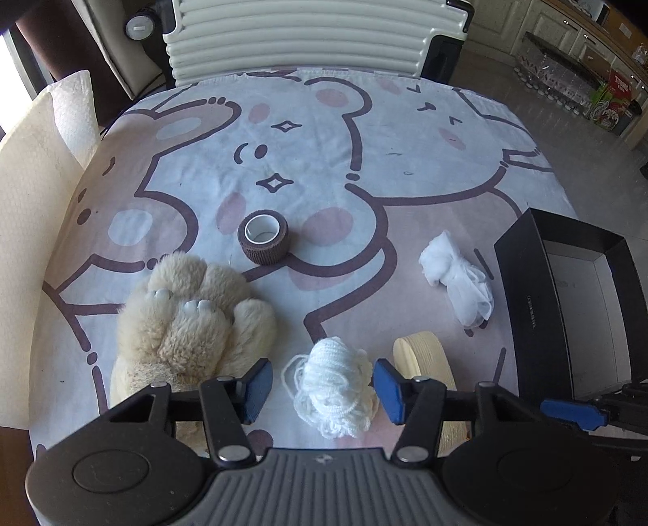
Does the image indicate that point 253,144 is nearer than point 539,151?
Yes

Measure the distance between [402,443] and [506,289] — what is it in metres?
0.252

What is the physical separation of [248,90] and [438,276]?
35.9 centimetres

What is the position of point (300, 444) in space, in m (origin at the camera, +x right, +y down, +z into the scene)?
(-0.021, 0.098, 0.208)

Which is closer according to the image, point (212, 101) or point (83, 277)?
point (83, 277)

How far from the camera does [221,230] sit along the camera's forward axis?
263 mm

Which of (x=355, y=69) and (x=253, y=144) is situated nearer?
(x=253, y=144)

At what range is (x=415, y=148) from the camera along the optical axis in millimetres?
315

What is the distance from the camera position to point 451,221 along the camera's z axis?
0.930 ft

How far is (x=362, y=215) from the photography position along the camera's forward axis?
27.6 centimetres

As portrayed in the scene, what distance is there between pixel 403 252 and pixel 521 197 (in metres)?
0.203

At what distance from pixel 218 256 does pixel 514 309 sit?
0.275 metres

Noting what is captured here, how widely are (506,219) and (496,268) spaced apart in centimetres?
7.4

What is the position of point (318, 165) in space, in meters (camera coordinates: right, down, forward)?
(-0.011, -0.152, 0.293)

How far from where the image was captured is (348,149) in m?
0.305

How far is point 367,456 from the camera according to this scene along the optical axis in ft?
0.208

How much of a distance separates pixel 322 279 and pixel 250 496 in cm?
21.1

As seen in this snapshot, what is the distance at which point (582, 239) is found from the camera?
9.86 inches

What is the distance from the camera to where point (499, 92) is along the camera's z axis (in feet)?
2.388

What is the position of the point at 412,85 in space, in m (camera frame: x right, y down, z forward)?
(0.129, -0.348, 0.360)

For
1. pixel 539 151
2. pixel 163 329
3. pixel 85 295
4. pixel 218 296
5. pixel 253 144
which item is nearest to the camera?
pixel 163 329

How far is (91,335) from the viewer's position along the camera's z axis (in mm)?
226

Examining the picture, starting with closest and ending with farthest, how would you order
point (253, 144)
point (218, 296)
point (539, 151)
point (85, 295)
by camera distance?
point (218, 296)
point (85, 295)
point (253, 144)
point (539, 151)
